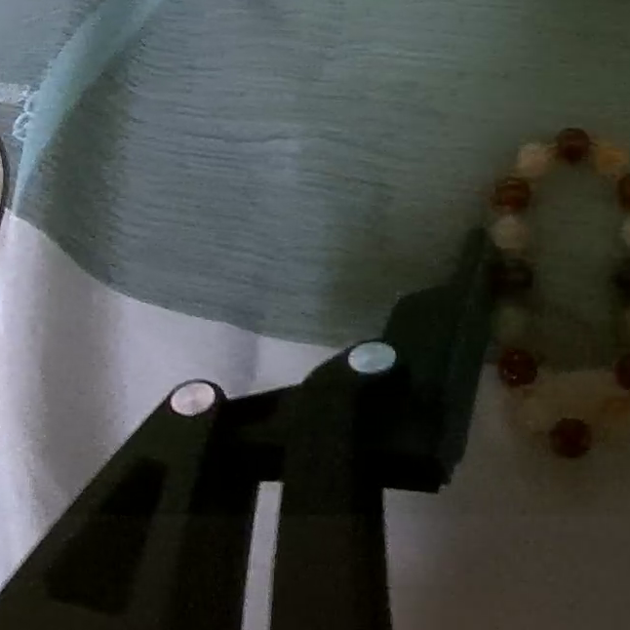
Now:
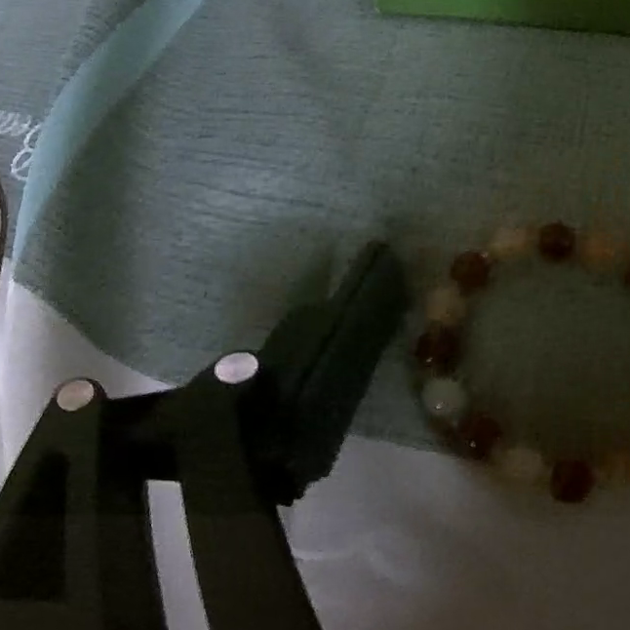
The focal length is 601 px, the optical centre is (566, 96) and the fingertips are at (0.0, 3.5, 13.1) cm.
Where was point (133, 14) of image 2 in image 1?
out of view
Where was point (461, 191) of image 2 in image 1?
[406, 127]
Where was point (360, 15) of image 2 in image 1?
out of view
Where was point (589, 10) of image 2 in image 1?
out of view
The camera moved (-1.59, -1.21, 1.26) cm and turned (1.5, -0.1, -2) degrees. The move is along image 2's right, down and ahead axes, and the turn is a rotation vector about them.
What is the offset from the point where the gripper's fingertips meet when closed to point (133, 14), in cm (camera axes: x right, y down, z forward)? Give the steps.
Match in image 1: out of view, so can't triangulate
Depth by eye ≈ 14.4 cm
Right of the camera ≈ -13.0 cm
Down from the camera ≈ -2.5 cm
Offset = (right, down, depth) - fingertips = (-13.0, -2.5, 14.4) - (0.0, 3.5, 13.1) = (-13.0, -6.0, 1.3) cm
If I closed now, would that point be between the fingertips? no
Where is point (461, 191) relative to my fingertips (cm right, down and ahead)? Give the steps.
Match in image 1: (406, 127)
Lens distortion: small
With the camera's turn undone = (406, 127) rotated by (-1.5, 0.1, 2) degrees = (406, 137)
Disparity in x = 406 - 461 = -55 px
Pixels from centre = 406 - 566 = -160 px
Depth = (focal length * move right - pixels from centre * move ahead) / disparity = (601 * (-1.59) - (-160) * 1.26) / (-55) = (-955.59 - (-201.6)) / (-55) = -753.99 / (-55) = 13.7 cm
Right of the camera = (x - centre x) * depth / focal length = (461 - 566) * 13.7 / 601 = -2.4 cm
Down from the camera = (y - centre y) * depth / focal length = (191 - 96) * 13.7 / 601 = 2.2 cm
Offset = (right, down, depth) - fingertips = (-2.4, 2.2, 13.7) - (0.0, 3.5, 13.1) = (-2.4, -1.3, 0.6) cm
If I closed now, would that point be between the fingertips? maybe
